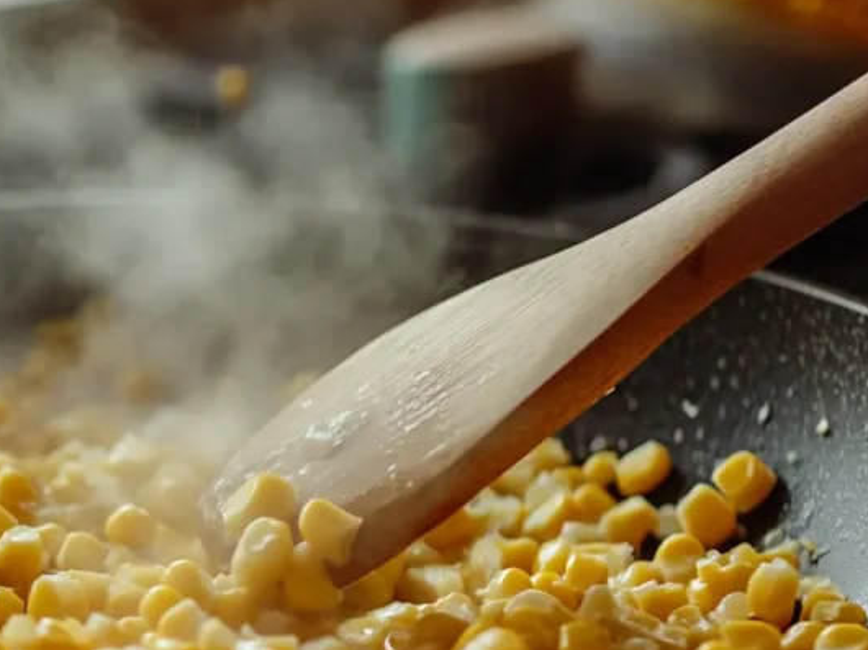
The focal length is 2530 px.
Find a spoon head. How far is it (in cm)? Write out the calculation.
Position in the image: (418, 415)
Edge pixels: (213, 526), (569, 315)
Apparent span = sqrt((569 - 213)^2 + (526 - 315)^2) = 414 px
Actual span: about 7.0 cm
Depth = focal length * actual span / apparent span = 2530 * 7.0 / 414 = 42.8 cm
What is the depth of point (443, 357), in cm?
43.4
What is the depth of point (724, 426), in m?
0.479
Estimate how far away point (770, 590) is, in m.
0.430
